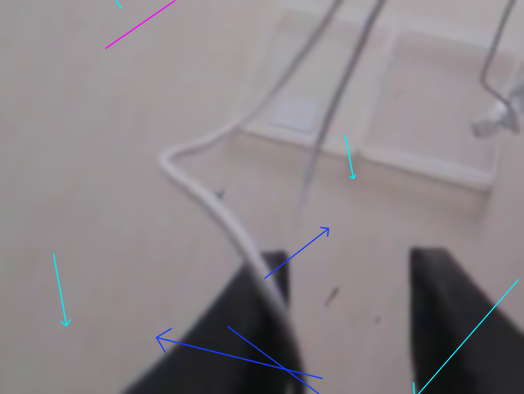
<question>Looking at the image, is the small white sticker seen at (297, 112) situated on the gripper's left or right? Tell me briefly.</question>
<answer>It's left for the small white sticker seen at (297, 112).</answer>
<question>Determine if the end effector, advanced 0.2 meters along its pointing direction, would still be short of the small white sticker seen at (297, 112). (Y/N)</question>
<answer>Y</answer>
